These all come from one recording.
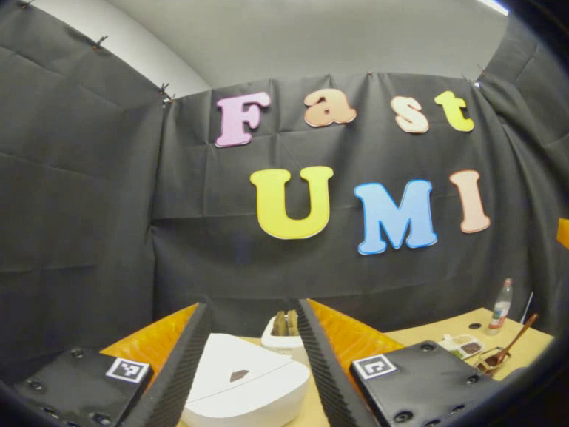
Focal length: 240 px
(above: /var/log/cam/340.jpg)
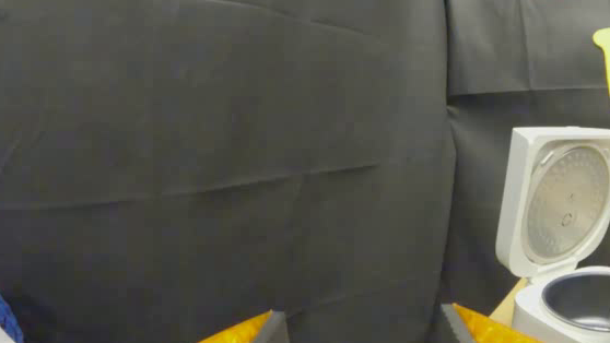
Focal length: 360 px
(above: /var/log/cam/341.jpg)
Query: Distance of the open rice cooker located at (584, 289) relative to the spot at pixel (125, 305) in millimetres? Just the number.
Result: 852
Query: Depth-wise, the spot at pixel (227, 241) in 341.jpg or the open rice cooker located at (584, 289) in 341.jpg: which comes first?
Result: open rice cooker located at (584, 289) in 341.jpg
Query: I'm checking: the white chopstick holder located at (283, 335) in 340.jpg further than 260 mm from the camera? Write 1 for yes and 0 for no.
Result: 1
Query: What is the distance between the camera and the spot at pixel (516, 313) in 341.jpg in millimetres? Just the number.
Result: 450
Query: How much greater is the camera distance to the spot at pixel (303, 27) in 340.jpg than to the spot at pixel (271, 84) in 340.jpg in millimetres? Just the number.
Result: 507
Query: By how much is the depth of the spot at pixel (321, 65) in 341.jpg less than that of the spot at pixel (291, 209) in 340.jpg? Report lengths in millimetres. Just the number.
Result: 152
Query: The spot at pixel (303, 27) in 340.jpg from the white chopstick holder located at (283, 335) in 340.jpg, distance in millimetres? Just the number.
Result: 2707
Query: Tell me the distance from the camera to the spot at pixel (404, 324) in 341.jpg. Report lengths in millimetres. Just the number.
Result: 1081
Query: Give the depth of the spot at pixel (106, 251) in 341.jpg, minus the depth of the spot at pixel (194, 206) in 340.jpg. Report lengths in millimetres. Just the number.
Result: -535
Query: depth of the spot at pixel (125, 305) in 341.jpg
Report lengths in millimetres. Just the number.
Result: 555
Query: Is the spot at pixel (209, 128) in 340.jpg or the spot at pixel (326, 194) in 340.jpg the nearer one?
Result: spot at pixel (326, 194) in 340.jpg
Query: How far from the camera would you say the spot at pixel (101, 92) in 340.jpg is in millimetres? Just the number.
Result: 724
